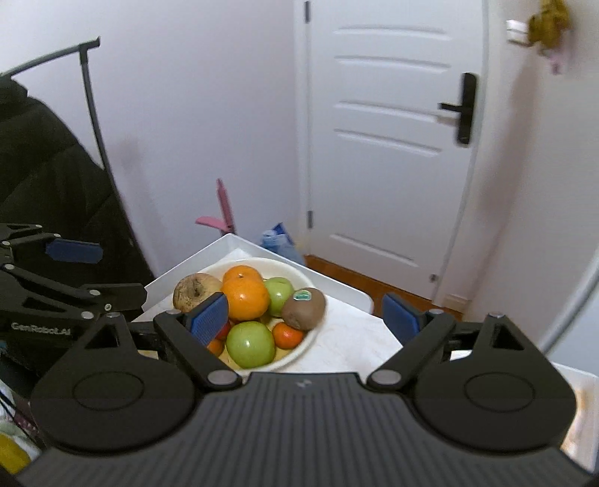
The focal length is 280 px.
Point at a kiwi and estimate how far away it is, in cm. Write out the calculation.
Location: (303, 307)
Edge pixels: (288, 299), (323, 318)
Apparent size = √((323 − 288)² + (318 − 299)²) = 40 px
Physical size ≈ 4.5 cm
Distance from the camera = focal length × physical size ÷ apparent size = 280 × 4.5 ÷ 40 = 31.5 cm
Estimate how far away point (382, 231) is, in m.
1.331
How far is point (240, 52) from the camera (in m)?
0.873
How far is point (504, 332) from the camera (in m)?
0.070
